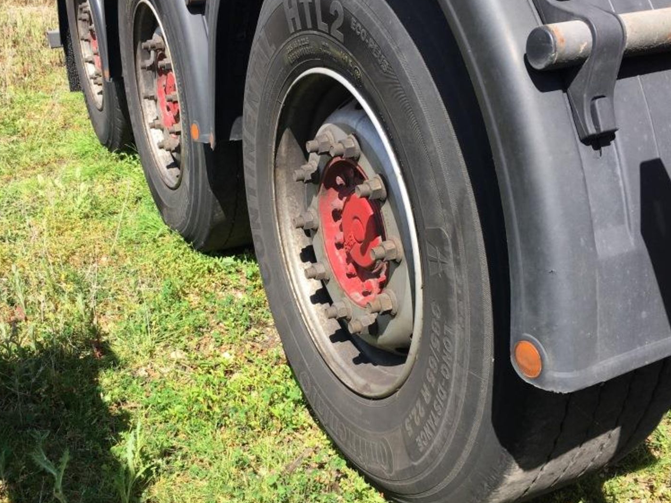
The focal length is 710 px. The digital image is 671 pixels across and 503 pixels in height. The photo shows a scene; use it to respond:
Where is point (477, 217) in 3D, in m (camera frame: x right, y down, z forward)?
(0.26, -0.06, 1.33)

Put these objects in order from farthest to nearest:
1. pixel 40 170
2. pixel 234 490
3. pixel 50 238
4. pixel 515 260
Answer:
pixel 40 170, pixel 50 238, pixel 234 490, pixel 515 260

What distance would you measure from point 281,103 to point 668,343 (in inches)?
48.2

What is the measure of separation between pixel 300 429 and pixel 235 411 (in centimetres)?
22

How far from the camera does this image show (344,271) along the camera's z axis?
207 centimetres

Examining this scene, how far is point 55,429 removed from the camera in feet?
7.46

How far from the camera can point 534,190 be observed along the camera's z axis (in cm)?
115

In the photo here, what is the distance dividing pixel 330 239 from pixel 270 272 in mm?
317

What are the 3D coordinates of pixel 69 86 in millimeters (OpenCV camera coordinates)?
(-2065, -1281, 5449)

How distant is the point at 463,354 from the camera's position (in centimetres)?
144

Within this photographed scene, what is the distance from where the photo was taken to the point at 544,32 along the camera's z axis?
1084mm

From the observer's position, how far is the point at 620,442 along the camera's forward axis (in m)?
1.62

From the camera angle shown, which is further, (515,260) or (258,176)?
(258,176)

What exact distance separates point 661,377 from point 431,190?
2.09 feet

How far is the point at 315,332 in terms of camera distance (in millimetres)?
2163

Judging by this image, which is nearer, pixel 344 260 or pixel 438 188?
pixel 438 188

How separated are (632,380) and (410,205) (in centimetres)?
58

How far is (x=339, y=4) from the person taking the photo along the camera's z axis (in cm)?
162

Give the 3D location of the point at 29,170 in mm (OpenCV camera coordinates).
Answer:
(-1873, -494, 4279)

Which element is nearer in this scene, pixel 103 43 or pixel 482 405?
pixel 482 405

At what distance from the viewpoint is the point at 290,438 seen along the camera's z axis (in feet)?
7.32

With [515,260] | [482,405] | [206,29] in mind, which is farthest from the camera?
[206,29]

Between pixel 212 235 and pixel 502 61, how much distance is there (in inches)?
77.7
